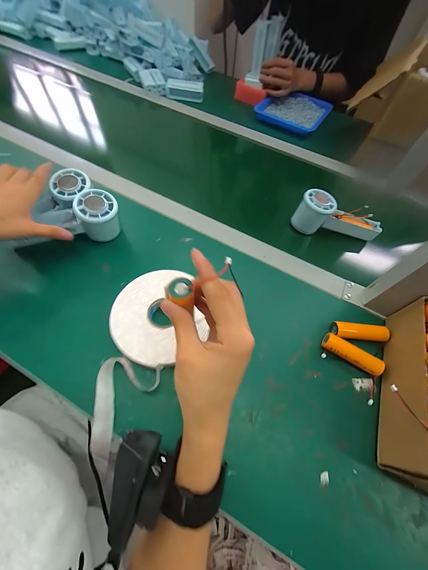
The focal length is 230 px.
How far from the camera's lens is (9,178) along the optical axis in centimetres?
28.8

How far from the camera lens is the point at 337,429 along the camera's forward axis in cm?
26.2

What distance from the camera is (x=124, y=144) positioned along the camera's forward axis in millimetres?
1130

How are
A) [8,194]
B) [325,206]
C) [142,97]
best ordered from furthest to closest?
[142,97]
[325,206]
[8,194]

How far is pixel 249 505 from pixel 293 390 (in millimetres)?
121

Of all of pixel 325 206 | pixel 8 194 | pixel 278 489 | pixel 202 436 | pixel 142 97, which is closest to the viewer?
pixel 202 436

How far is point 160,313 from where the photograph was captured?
31.7 centimetres

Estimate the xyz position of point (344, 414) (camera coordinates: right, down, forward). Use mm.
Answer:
(156, 155, 271)

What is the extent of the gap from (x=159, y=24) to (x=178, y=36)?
0.294 feet

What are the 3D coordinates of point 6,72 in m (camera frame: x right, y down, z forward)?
(-1.434, -1.472, 1.568)

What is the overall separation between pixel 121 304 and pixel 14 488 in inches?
7.09

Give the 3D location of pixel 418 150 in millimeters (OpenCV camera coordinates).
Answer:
(412, -272, 457)

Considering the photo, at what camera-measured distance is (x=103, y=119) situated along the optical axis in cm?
105.3

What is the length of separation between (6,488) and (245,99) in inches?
35.41

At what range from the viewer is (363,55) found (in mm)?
683

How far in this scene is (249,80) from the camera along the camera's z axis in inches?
25.02

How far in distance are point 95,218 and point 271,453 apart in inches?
14.29

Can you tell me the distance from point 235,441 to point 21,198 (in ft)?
1.254

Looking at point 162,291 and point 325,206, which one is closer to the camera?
point 162,291

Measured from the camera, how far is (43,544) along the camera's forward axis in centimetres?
14.4

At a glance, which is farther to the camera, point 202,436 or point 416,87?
point 416,87

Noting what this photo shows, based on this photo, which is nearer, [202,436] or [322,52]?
[202,436]

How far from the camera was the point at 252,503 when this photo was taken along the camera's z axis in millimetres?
223
